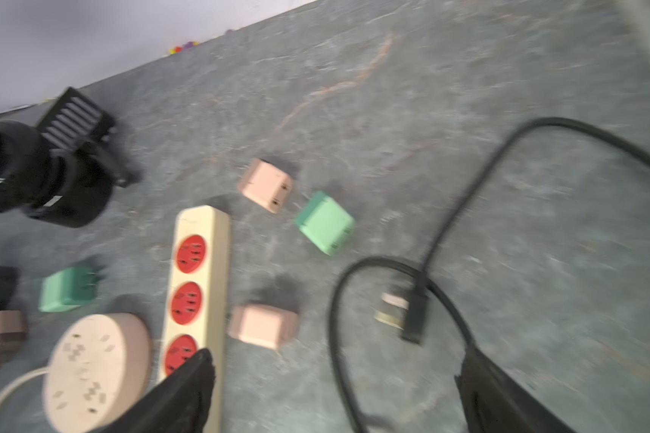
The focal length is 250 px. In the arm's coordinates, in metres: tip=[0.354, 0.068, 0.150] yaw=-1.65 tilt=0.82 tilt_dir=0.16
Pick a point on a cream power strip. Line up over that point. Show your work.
Cream power strip: at (200, 249)
Going straight down, the gripper lands at: (374, 336)
Gap right in the picture ≈ -0.171 m
Gap up in the picture ≈ 0.075 m
Picture right, in the arm's axes = (cos(yaw), sin(yaw)) = (cos(-1.65), sin(-1.65)) = (-0.079, -0.997)
Picture up, in the arm's axes = (-sin(yaw), cos(yaw)) = (0.997, -0.079)
Move = gap right · picture right + gap up · picture up = -0.171 · (-0.079, -0.997) + 0.075 · (0.997, -0.079) = (0.088, 0.165) m
New position = tip + move = (0.354, 0.068) + (0.088, 0.165) = (0.442, 0.233) m
Length of the move = √(0.088² + 0.165²) = 0.187 m
Lined up to begin with (within 0.02 m)? 0.187 ≥ 0.02, so no
